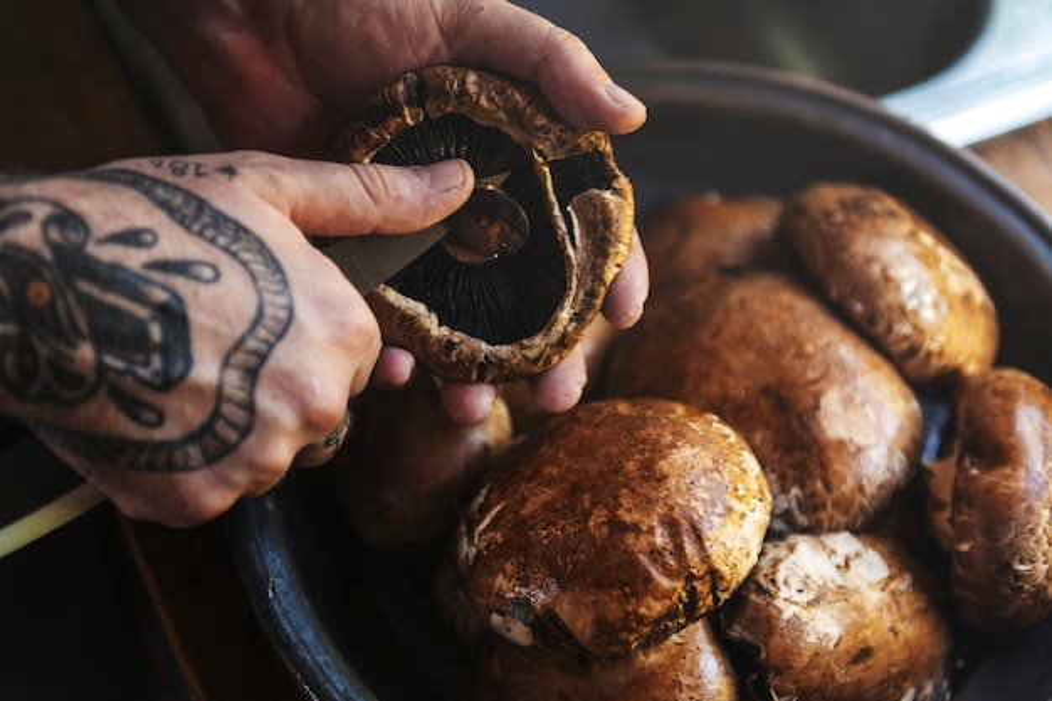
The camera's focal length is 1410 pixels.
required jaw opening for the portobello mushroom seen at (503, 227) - 0.091 metres
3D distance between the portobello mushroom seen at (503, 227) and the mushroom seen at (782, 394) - 0.106 metres
